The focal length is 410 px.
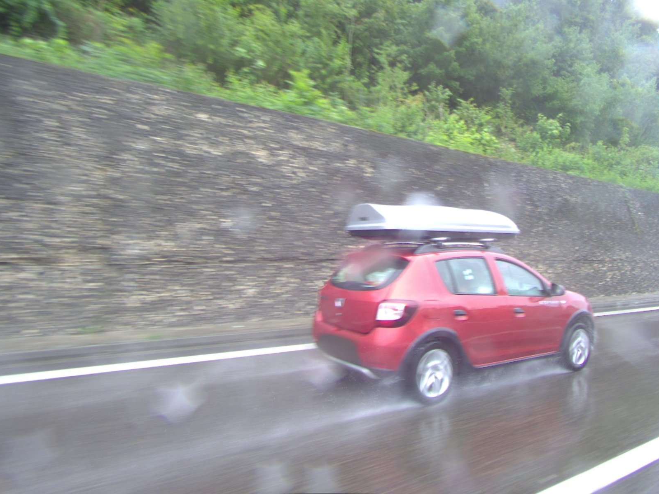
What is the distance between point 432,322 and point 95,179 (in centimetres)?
565

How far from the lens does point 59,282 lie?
231 inches

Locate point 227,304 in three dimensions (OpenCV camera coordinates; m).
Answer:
(-0.79, 0.43, 3.11)

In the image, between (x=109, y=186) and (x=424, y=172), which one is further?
(x=424, y=172)

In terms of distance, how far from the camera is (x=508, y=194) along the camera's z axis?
39.7 feet

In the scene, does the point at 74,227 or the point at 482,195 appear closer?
the point at 74,227

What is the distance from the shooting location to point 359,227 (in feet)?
12.5

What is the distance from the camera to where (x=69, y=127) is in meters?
6.47

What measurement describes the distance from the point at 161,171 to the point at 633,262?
16616 millimetres

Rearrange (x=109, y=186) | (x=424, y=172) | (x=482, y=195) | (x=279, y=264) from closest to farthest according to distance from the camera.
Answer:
(x=279, y=264) → (x=109, y=186) → (x=424, y=172) → (x=482, y=195)

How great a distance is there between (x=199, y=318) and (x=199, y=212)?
180 centimetres

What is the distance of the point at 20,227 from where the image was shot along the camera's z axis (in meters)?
5.86

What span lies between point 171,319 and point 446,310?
451 cm

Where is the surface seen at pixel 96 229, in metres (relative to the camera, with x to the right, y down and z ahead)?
(-3.63, -0.26, 6.34)

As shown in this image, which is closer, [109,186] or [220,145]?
[109,186]

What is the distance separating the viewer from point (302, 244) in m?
3.46

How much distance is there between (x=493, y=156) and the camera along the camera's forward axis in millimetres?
12223

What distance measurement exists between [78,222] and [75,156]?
1.07 meters

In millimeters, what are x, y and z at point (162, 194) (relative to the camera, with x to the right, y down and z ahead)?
(-2844, -866, 6949)

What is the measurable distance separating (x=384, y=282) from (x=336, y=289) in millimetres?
663

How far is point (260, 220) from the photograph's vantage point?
3373 millimetres

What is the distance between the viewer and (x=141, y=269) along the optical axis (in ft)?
21.3

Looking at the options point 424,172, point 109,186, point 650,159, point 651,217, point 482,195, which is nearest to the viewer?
point 109,186
